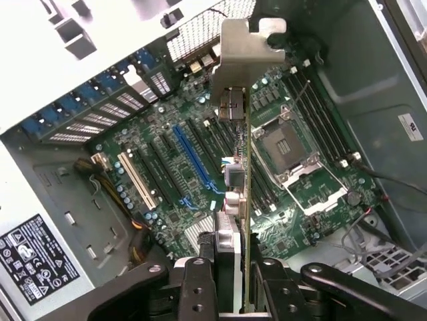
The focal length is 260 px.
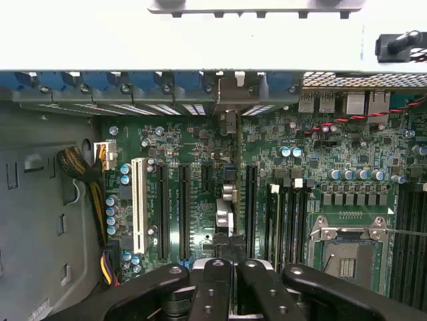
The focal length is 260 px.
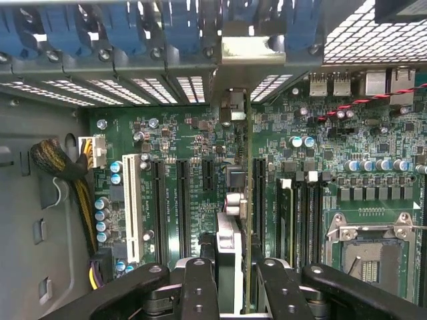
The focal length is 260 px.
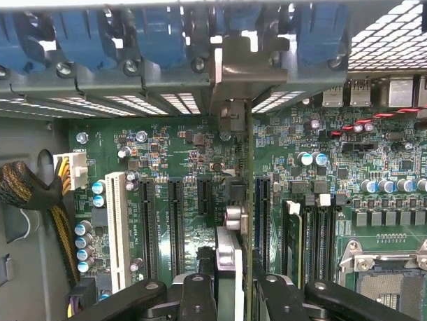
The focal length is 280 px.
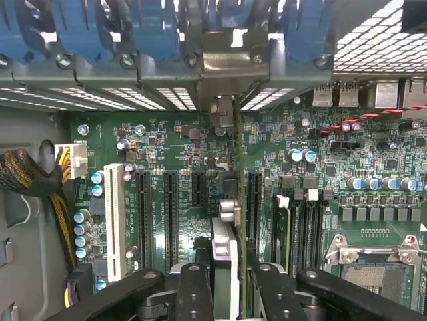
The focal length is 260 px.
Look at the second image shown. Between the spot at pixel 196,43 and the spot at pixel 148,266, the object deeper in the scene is the spot at pixel 148,266.
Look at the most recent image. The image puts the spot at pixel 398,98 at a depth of 6.5 inches.
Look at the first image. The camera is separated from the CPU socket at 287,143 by 14.5 inches.
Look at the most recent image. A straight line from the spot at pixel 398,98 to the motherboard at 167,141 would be 6.2 inches long.
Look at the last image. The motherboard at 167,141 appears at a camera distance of 7.7 inches.
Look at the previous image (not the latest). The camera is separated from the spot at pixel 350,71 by 6.1 inches.
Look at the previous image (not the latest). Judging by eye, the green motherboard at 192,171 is 7.7 inches from the camera.
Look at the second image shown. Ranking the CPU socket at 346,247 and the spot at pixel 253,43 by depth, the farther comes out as the CPU socket at 346,247.
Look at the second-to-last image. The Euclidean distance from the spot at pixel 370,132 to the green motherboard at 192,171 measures 5.1 inches.
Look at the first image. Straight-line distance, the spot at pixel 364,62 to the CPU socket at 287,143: 5.3 inches.
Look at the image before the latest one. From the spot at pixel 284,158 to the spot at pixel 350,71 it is 2.7 inches.
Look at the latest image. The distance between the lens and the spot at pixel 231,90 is 4.1 inches.
